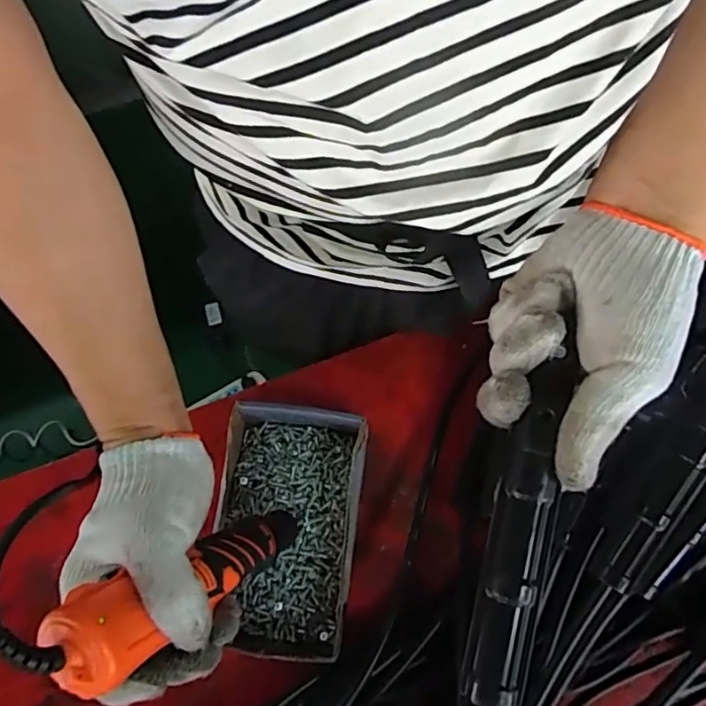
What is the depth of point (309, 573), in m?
0.495
